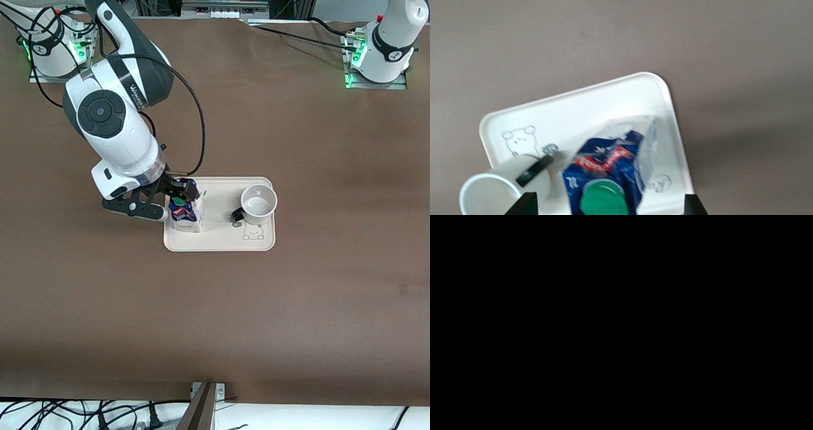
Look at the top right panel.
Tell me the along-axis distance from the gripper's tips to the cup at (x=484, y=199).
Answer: around 19 cm
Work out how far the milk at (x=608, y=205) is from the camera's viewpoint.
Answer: around 18 cm
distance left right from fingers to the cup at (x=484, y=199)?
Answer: left 20 cm
